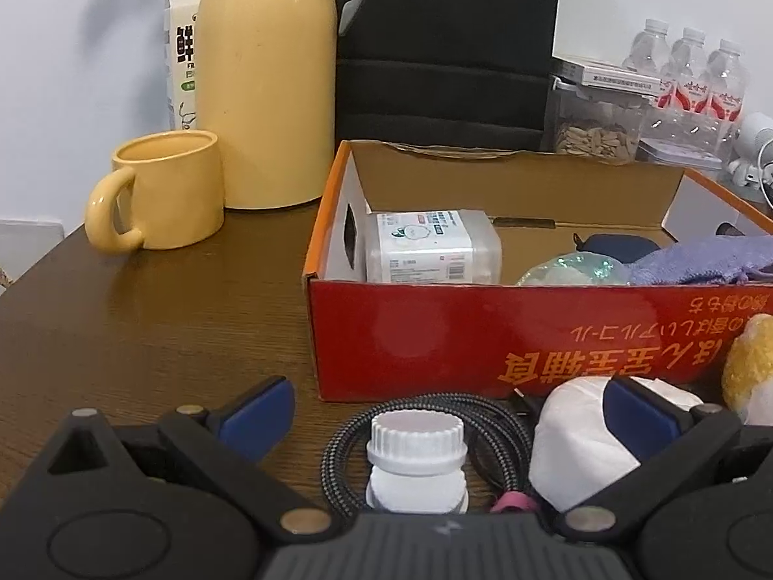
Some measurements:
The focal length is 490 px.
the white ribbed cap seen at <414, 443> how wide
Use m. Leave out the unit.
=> 0.037
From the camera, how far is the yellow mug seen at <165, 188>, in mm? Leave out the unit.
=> 316
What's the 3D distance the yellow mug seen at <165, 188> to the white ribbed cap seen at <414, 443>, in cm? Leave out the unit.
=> 27.4
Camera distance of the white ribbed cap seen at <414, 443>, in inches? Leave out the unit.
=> 6.8
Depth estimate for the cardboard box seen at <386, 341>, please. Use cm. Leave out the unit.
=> 20.4
